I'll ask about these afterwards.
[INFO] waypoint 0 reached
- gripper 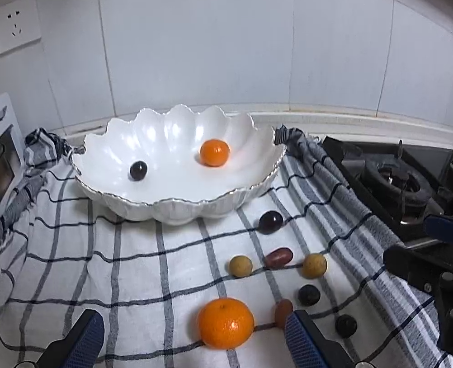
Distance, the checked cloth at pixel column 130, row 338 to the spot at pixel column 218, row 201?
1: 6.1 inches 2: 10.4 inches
1
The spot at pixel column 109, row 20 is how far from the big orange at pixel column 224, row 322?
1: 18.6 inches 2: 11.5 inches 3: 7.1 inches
1
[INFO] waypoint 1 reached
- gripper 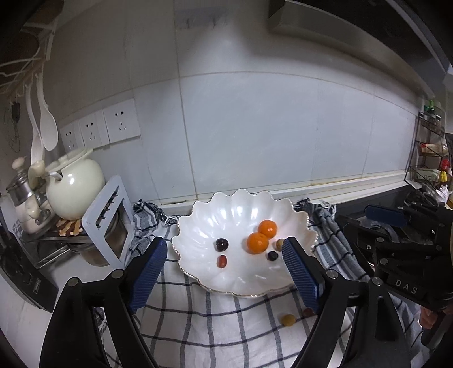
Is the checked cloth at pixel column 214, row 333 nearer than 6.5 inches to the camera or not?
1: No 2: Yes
1
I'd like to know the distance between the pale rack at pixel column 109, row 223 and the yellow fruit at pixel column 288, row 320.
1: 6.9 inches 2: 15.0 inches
2
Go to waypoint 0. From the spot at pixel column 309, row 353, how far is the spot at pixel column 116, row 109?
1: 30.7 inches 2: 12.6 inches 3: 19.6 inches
3
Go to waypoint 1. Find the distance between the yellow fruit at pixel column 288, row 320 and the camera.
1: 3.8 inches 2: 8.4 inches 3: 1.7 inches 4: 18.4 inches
2
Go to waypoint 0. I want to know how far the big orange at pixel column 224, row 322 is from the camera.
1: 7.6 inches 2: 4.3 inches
1
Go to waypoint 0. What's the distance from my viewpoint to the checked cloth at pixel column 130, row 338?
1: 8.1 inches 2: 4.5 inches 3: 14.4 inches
1
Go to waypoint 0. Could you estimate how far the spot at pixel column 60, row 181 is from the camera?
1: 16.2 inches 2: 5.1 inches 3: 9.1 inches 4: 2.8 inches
1
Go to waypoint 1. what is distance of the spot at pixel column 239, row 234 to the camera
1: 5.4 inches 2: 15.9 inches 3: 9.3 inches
2
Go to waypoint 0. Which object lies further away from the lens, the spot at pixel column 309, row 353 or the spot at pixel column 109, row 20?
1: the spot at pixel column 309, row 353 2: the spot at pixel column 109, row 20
2
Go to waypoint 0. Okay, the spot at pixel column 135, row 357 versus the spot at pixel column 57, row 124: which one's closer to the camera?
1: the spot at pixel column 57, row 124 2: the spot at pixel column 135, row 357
2
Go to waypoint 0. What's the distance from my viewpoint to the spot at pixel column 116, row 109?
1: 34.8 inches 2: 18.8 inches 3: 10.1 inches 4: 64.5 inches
2
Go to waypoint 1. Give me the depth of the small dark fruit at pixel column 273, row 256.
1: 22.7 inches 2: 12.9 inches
2
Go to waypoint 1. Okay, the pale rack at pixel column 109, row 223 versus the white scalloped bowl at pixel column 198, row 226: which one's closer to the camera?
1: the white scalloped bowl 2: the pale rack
2
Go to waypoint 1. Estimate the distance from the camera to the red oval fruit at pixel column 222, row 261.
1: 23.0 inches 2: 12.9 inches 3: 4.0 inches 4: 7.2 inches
2
